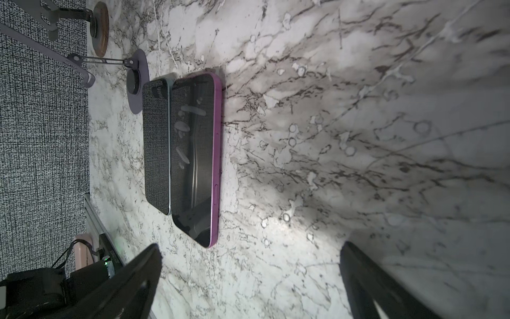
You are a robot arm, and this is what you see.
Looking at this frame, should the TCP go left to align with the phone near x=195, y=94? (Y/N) Y.
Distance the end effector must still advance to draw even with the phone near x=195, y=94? Roughly 0.101 metres.
